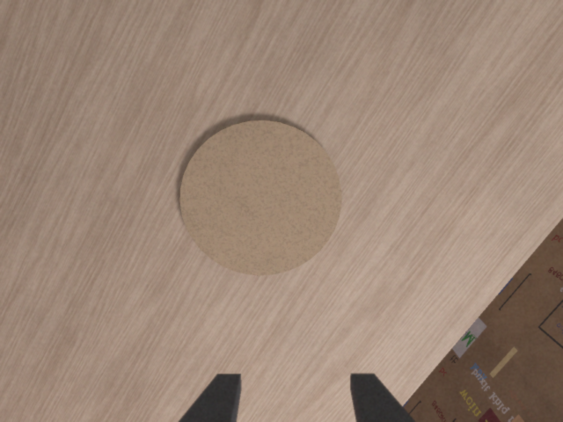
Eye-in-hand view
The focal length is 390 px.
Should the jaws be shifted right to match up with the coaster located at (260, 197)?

no

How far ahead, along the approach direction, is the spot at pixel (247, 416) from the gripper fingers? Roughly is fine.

approximately 15 centimeters

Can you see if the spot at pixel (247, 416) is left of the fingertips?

yes

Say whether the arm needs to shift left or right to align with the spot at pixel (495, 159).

right

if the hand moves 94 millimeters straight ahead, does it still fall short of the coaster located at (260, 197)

yes

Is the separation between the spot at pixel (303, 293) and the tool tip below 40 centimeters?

yes

